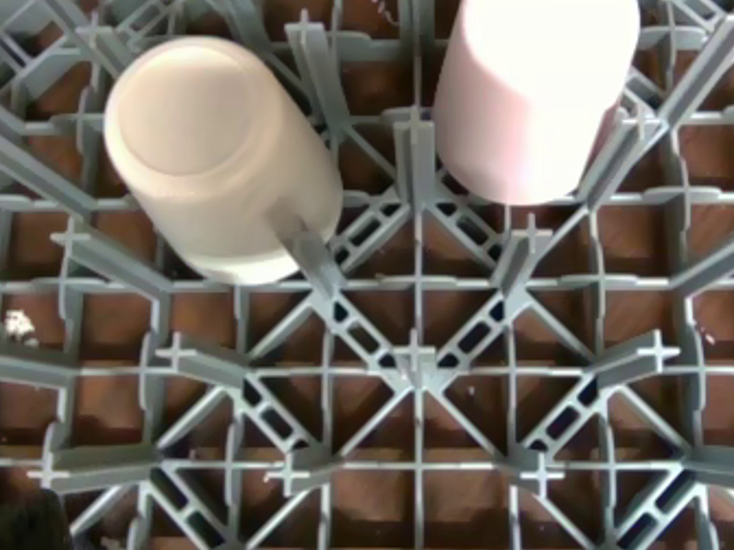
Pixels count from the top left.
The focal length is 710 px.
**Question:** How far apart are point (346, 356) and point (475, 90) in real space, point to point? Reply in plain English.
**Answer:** The Euclidean distance from point (346, 356) to point (475, 90) measures 126 mm.

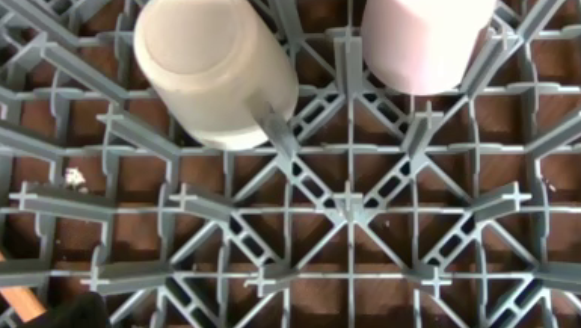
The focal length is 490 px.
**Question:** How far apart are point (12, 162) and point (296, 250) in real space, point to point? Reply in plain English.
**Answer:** The Euclidean distance from point (12, 162) to point (296, 250) measures 197 mm.

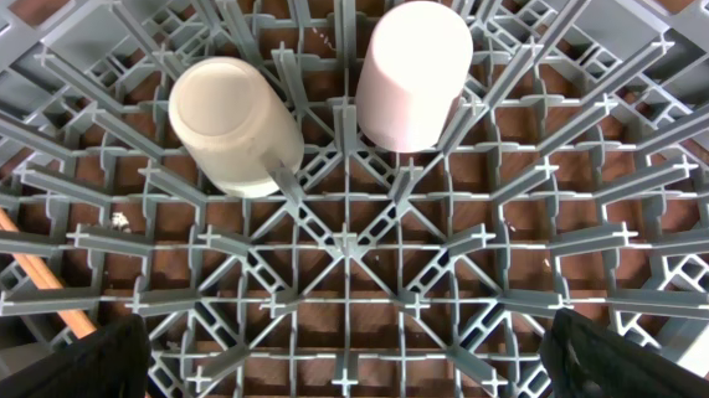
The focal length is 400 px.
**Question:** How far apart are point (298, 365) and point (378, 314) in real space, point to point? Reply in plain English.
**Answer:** The Euclidean distance from point (298, 365) to point (378, 314) measures 68 mm.

